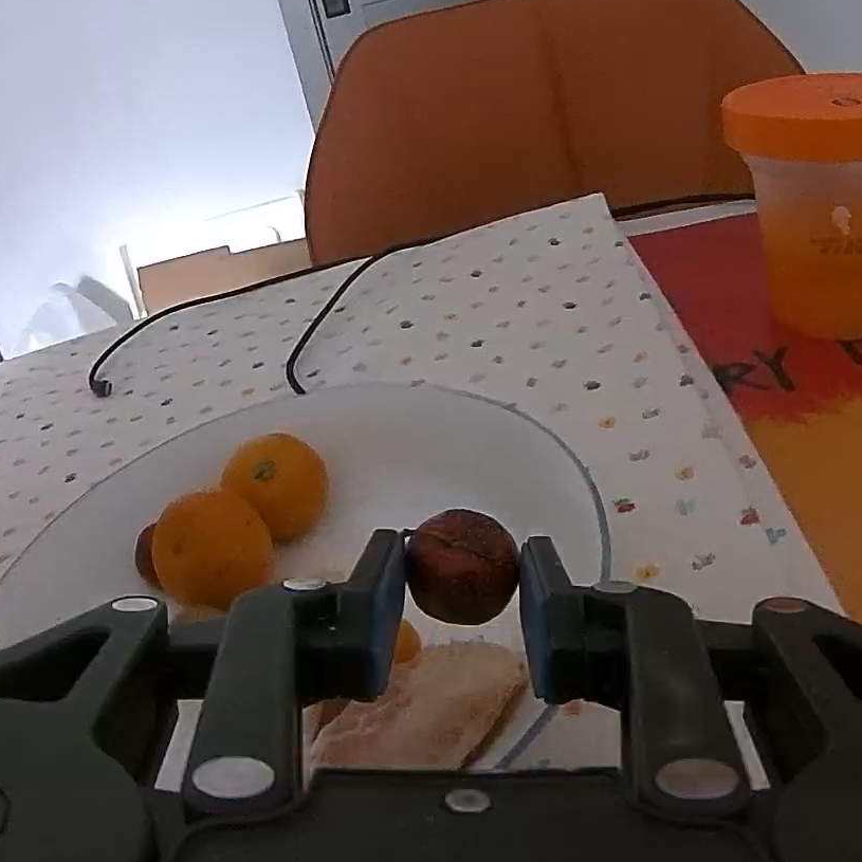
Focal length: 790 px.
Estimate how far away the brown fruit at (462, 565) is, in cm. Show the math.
Actual size ≈ 1.9 cm
Endpoints: (462, 510), (462, 624)
Size in pixels = 624 - 510 = 114 px
Depth = focal length × actual size / size in pixels = 790 × 1.9 / 114 = 13.2 cm
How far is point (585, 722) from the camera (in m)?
0.189
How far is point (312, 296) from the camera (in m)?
0.505
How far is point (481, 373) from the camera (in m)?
0.367
